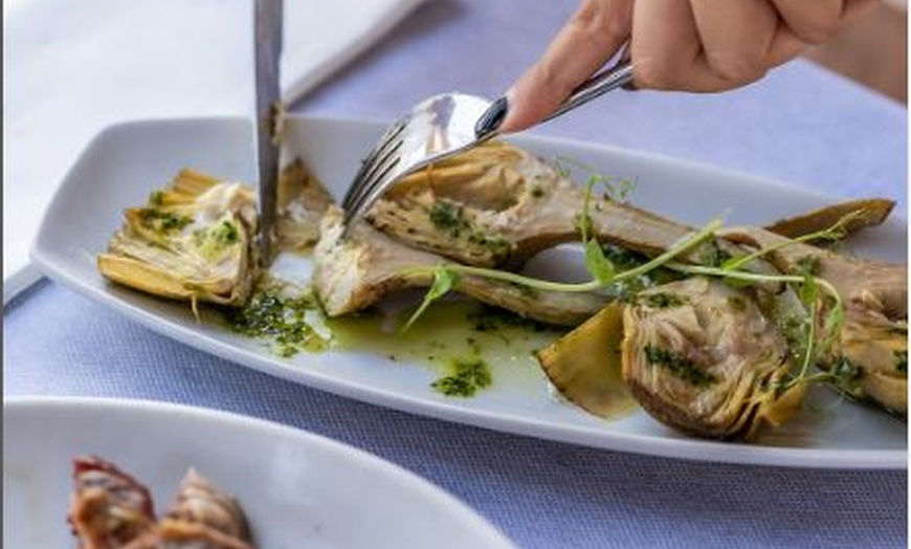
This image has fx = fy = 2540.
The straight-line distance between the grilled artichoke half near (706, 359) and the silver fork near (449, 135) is 4.7 in.
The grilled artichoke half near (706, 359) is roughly 2.3 in across.
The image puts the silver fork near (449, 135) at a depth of 32.3 in.
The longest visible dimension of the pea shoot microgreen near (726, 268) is 5.3 in.
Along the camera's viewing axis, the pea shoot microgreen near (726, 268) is 31.0 in out.
